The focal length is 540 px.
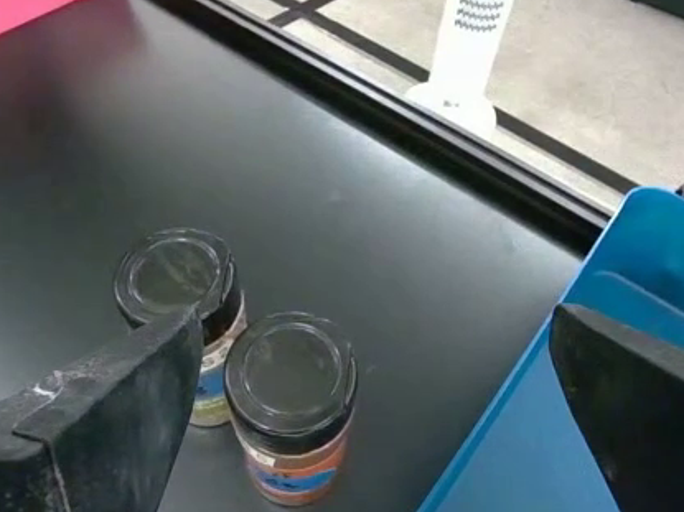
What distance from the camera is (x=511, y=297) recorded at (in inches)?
12.55

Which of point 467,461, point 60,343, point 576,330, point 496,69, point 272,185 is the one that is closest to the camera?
point 576,330

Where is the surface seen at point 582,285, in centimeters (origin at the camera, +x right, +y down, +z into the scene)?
(14.5, 1.8, 32.4)

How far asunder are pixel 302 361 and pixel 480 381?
144 mm

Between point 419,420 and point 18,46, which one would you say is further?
point 18,46

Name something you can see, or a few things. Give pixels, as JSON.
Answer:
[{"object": "blue plastic bin", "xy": [671, 328]}]

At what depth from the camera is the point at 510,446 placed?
0.875ft

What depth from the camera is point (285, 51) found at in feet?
1.39

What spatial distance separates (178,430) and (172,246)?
11.6 cm

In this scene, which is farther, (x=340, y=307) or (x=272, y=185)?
(x=272, y=185)

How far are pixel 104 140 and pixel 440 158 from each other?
0.779 ft

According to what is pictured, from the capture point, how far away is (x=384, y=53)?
6.091 feet

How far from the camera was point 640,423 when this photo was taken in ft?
0.27

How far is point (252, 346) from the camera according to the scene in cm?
17.9

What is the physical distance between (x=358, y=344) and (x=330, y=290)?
1.48 inches

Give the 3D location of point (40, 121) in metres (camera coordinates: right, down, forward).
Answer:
(-0.218, -0.098, 0.382)

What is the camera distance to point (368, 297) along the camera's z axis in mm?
314

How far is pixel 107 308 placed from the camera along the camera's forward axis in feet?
0.98
